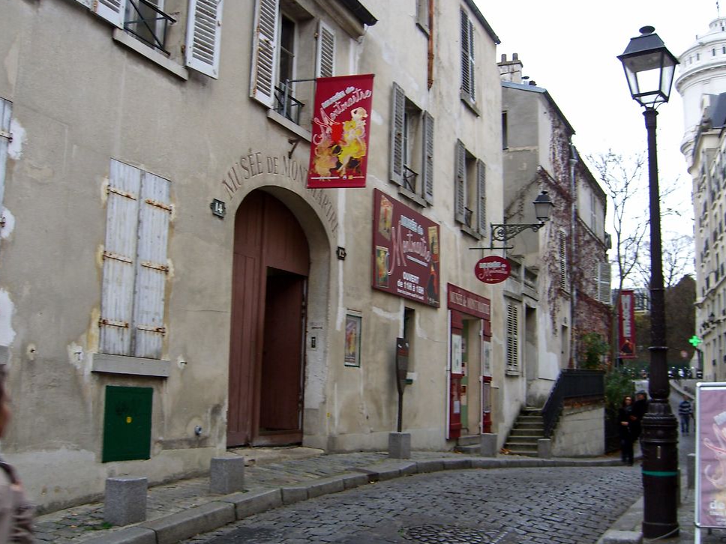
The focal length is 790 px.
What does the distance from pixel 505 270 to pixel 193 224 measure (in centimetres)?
883

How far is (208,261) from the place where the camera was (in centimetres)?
939

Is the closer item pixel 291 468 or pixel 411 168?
pixel 291 468

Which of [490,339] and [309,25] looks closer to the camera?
[309,25]

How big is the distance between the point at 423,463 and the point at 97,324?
5666 mm

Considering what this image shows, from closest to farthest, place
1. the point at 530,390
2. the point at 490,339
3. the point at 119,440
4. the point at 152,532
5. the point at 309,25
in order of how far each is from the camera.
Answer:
the point at 152,532 → the point at 119,440 → the point at 309,25 → the point at 490,339 → the point at 530,390

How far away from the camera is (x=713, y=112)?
179 ft

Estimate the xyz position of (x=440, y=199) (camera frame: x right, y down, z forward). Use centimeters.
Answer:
(164, -153, 1675)

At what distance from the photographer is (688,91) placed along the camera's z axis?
2885 inches

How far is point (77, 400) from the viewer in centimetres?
745

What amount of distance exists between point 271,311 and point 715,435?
759 centimetres

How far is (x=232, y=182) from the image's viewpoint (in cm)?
988

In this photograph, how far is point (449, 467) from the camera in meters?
12.4

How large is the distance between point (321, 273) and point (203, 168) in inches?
134

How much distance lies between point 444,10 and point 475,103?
8.35ft

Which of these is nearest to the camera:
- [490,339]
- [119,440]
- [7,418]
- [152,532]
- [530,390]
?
[7,418]

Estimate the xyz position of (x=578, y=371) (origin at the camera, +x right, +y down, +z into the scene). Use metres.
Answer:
(6.29, 2.90, 23.04)

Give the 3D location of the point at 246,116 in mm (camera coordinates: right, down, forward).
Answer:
(-1509, -2013, 10208)

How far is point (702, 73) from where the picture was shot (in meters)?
71.6

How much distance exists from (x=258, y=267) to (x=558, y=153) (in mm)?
18180

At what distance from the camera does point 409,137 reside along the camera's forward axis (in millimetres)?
15865

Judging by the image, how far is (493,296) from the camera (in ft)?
65.3
